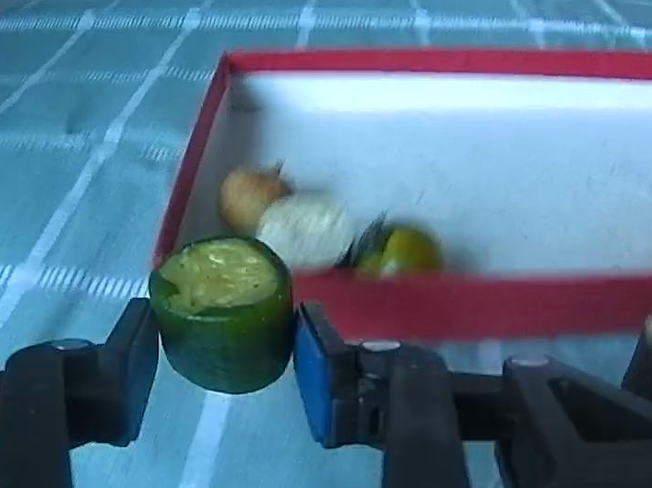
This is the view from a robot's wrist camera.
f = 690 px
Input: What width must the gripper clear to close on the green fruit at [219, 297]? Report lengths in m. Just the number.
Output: 0.027
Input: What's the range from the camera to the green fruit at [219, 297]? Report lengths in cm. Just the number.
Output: 13.2
